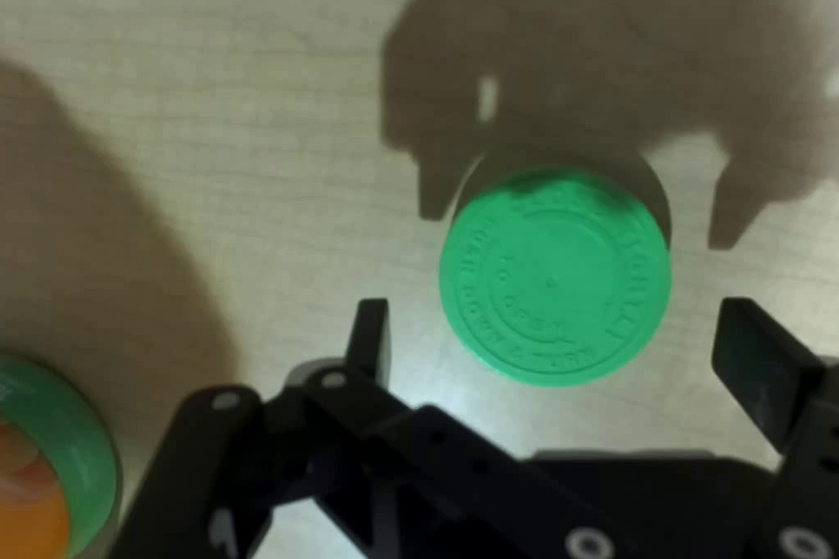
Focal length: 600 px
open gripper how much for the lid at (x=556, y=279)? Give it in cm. Approx. 7.0 cm
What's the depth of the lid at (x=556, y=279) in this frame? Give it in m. Approx. 0.186 m
